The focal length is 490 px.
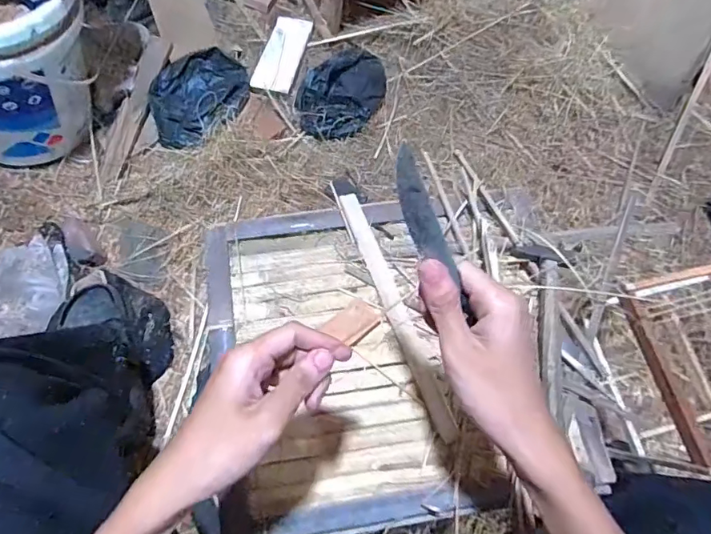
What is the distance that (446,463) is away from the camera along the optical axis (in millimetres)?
532

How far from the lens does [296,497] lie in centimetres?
50.7

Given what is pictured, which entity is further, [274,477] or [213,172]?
[213,172]

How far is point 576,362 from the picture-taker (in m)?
0.560

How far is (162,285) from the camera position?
0.913 m

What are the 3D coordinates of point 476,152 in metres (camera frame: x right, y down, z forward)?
(0.259, -0.252, 1.070)

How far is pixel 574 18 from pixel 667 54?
8.82 inches

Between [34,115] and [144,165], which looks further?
[144,165]

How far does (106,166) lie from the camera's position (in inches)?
38.74

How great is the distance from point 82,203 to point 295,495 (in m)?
0.751

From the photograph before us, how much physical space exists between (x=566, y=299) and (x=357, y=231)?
0.246 m

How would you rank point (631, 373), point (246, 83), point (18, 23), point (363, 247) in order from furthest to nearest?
point (246, 83) > point (631, 373) > point (18, 23) > point (363, 247)

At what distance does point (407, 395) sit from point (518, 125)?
77.6 cm

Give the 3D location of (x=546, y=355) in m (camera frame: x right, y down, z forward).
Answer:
(0.198, 0.090, 0.547)

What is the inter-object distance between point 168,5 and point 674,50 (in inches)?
46.10

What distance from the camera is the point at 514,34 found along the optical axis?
1.069 metres

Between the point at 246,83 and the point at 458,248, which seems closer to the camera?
the point at 458,248

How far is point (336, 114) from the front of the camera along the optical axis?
3.457 ft

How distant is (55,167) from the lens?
3.197ft

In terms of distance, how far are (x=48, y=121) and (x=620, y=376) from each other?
3.755ft

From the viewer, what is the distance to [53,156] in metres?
0.952

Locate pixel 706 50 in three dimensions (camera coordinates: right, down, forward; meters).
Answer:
(0.742, -0.463, 1.059)

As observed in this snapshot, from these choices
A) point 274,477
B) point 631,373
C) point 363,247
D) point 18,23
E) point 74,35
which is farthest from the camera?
point 631,373
